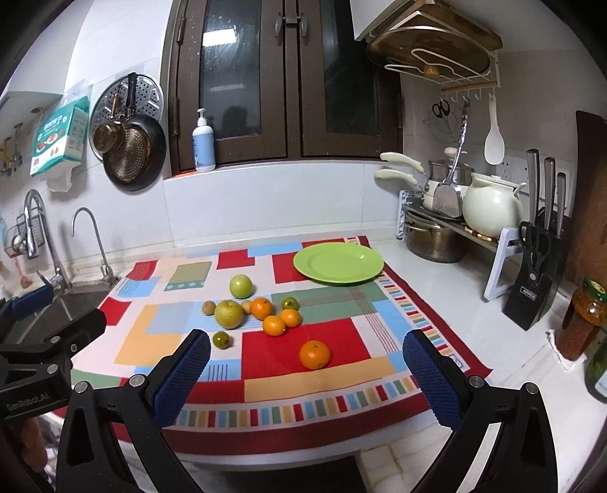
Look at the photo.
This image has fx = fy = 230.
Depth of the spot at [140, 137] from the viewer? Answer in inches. Approx. 17.1 inches.
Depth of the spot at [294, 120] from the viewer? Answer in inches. Approx. 24.0 inches.
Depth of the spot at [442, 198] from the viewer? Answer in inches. Approx. 20.0 inches.
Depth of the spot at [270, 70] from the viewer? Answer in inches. Approx. 20.7 inches.
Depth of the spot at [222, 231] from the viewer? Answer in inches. Approx. 25.5 inches.
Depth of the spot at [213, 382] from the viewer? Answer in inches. Approx. 10.7 inches.
